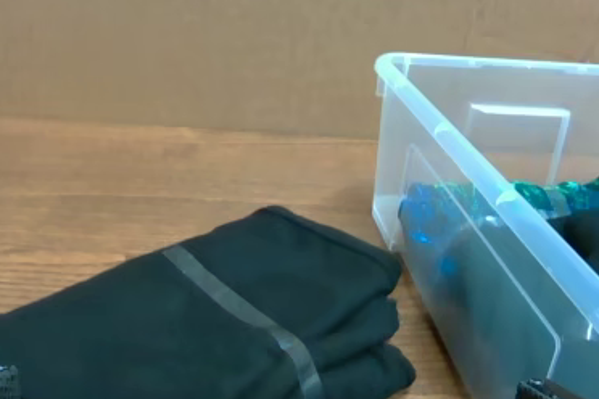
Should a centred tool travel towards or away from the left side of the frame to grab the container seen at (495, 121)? away from
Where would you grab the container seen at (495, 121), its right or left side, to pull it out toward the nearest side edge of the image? right
